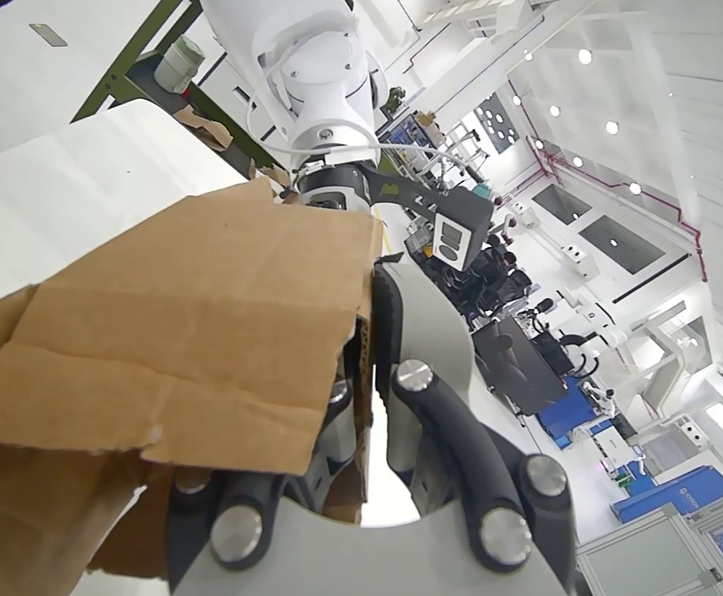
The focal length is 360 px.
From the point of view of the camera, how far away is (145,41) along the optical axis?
0.78m

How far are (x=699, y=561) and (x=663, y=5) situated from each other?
4.55 m

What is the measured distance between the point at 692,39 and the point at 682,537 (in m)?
4.20

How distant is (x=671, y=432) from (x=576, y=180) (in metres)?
4.69

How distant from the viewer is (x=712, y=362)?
5663 mm

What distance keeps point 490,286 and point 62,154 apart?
3.50 metres

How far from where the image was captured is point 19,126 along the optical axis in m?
1.25

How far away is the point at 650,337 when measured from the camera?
5.43m

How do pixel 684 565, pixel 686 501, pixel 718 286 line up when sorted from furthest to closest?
pixel 718 286, pixel 686 501, pixel 684 565

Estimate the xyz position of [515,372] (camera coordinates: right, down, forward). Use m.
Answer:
(1.675, 0.838, 3.899)

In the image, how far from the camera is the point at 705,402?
556.1 cm

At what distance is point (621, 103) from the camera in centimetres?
470.5

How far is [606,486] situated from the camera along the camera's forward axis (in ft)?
18.71

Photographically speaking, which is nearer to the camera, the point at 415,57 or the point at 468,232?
the point at 468,232

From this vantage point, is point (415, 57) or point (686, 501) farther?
point (415, 57)

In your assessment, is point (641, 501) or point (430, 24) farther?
point (430, 24)

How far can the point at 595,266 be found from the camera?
615.7 cm

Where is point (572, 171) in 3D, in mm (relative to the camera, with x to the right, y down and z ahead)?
(3962, -2402, 6484)

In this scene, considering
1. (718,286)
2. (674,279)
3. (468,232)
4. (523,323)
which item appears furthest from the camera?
(674,279)

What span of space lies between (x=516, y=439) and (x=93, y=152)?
4203mm

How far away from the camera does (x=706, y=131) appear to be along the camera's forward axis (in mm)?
3519

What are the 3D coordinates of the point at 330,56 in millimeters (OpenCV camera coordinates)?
(-28, -204, 298)

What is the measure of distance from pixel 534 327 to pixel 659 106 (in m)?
3.21
